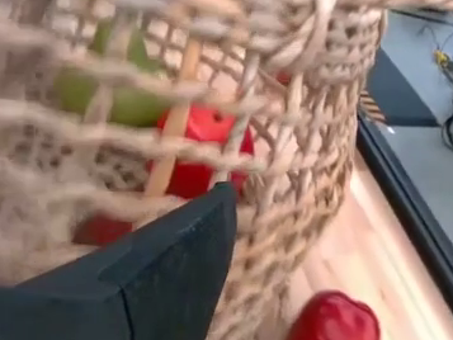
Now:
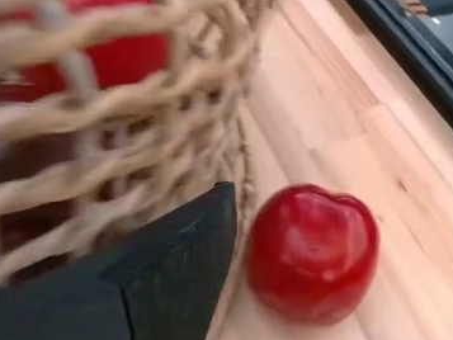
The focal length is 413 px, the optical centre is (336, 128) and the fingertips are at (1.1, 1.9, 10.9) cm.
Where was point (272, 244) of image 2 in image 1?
[313, 330]
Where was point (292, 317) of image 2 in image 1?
out of view
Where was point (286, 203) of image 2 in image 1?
[323, 303]
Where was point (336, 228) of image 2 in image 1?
[357, 323]
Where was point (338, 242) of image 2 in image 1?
[357, 333]
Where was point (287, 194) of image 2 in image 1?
[323, 297]
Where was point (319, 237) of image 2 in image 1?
[345, 328]
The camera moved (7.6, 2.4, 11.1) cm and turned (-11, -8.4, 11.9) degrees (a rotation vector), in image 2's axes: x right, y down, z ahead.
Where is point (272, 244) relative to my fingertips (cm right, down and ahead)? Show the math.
Match in image 1: (313, 330)
Lens distortion: small
With the camera's turn undone = (313, 330) rotated by (11, 8.4, -11.9) degrees = (405, 235)
Shift in x = 405 − 272 = 133 px
Pixels from centre = 405 − 336 = 69 px
Depth = (focal length × move right − pixels from centre × move ahead) ÷ shift = (413 × 7.6 − 69 × 11.1) ÷ 133 = (3138.8 − 765.9) ÷ 133 = 2372.9 ÷ 133 = 17.8 cm
Right of the camera = (x − centre x) × depth ÷ focal length = (272 − 336) × 17.8 ÷ 413 = -2.8 cm
Down from the camera = (y − centre y) × depth ÷ focal length = (244 − 128) × 17.8 ÷ 413 = 5.0 cm
Offset = (right, down, depth) − fingertips = (-2.8, 5.0, 17.8) − (1.1, 1.9, 10.9) = (-3.9, 3.1, 6.9) cm
Between the fingers? no
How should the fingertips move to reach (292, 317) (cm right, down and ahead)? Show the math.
Match in image 1: out of view, so can't triangulate
Estimated depth ≈ 18.1 cm
Right of the camera = (x − centre x) × depth ÷ focal length = (292 − 336) × 18.1 ÷ 413 = -1.9 cm
Down from the camera = (y − centre y) × depth ÷ focal length = (317 − 128) × 18.1 ÷ 413 = 8.3 cm
Offset = (right, down, depth) − fingertips = (-1.9, 8.3, 18.1) − (1.1, 1.9, 10.9) = (-3.0, 6.4, 7.2) cm
Between the fingers? no
